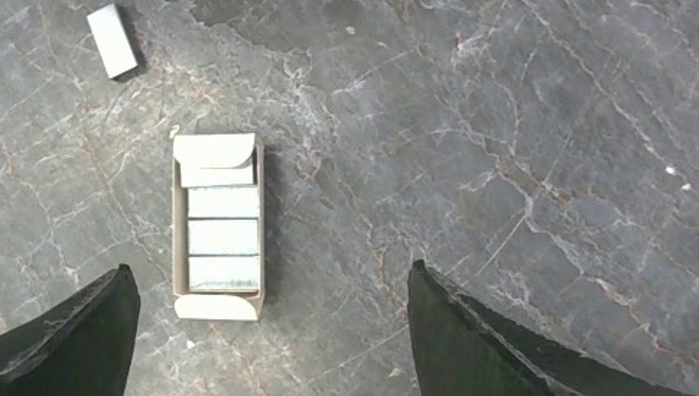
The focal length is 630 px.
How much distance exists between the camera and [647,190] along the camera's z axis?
21.4 cm

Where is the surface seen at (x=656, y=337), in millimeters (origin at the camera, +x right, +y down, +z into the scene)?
(98, 45, 214)

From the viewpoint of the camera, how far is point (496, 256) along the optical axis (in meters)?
0.218

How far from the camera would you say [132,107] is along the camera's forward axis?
0.758 feet

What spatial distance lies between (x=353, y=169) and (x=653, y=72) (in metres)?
0.102

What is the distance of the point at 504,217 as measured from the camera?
8.59 inches

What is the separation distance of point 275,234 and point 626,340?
12.2 centimetres

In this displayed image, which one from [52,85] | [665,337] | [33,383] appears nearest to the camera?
[33,383]

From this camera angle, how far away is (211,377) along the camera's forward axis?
227 millimetres

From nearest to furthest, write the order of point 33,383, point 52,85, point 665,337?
point 33,383
point 665,337
point 52,85

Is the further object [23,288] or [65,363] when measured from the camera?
[23,288]

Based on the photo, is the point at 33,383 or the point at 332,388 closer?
the point at 33,383

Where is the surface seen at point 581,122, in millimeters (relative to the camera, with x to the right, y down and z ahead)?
(75, -25, 216)

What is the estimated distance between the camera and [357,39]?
0.732 ft

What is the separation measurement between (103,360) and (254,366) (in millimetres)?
117

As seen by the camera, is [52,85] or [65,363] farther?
[52,85]

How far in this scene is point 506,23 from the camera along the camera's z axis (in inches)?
8.61

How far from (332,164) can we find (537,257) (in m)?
0.076

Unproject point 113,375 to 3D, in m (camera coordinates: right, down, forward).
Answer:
(-0.048, 0.036, 0.120)

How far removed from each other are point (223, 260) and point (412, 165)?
2.93 inches

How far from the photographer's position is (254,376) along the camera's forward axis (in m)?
0.226

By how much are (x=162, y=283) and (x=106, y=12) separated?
0.105 metres

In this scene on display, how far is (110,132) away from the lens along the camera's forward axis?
23.2 centimetres
